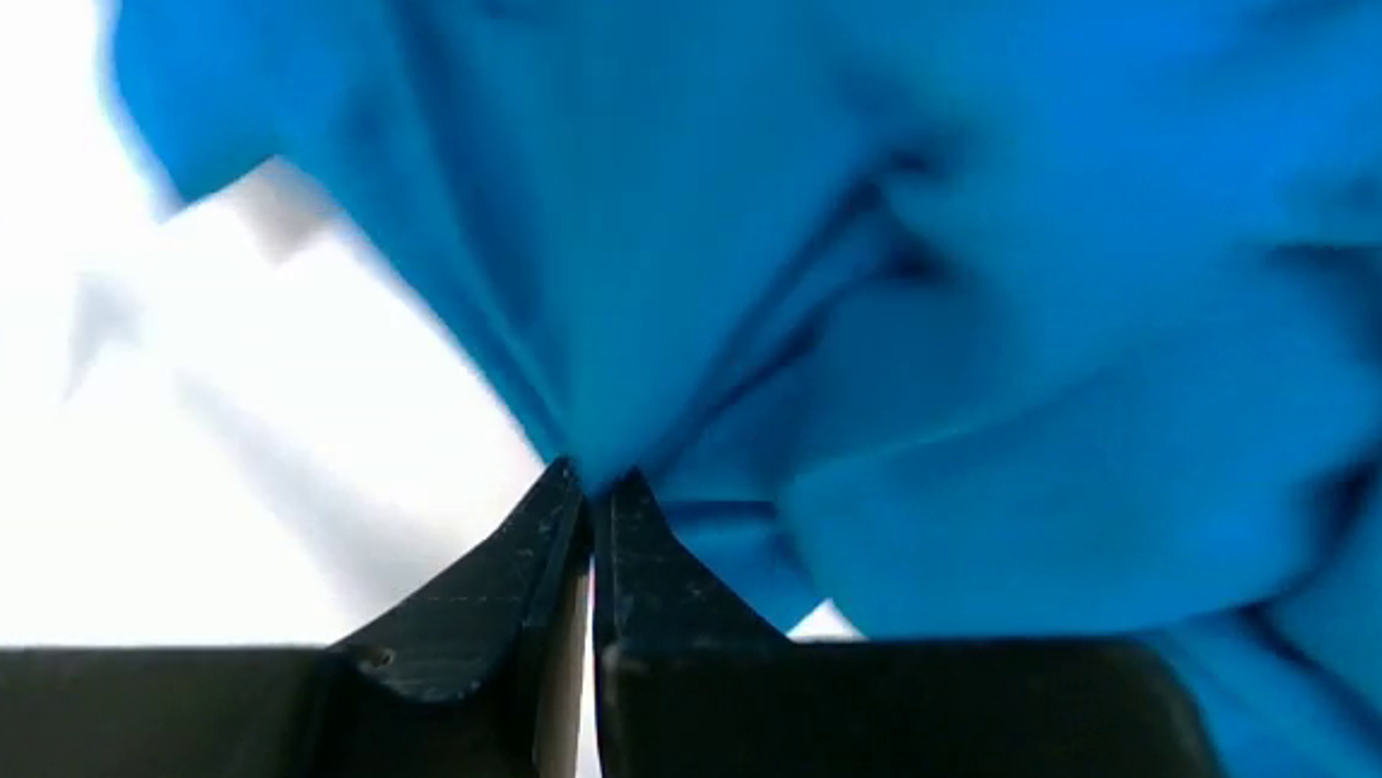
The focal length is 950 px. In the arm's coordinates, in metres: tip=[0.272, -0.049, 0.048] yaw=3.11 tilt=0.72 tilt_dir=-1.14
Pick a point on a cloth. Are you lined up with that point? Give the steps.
Cloth: at (863, 150)
Going straight down, the gripper lands at: (623, 455)
Error right in the image ≈ 0.037 m
Error up in the image ≈ 0.051 m
Image right, in the arm's axes = (cos(yaw), sin(yaw)) = (cos(3.11), sin(3.11)) = (-1.000, 0.032)
Image up, in the arm's axes = (-sin(yaw), cos(yaw)) = (-0.032, -1.000)
Move = error right * image right + error up * image up = 0.037 * (-1.000, 0.032) + 0.051 * (-0.032, -1.000) = (-0.039, -0.050) m
New position = tip + move = (0.272, -0.049) + (-0.039, -0.050) = (0.233, -0.099) m
Length of the move = sqrt((-0.039)^2 + (-0.050)^2) = 0.063 m
Lined up (within 0.02 m)? 0.063 >= 0.02, so no
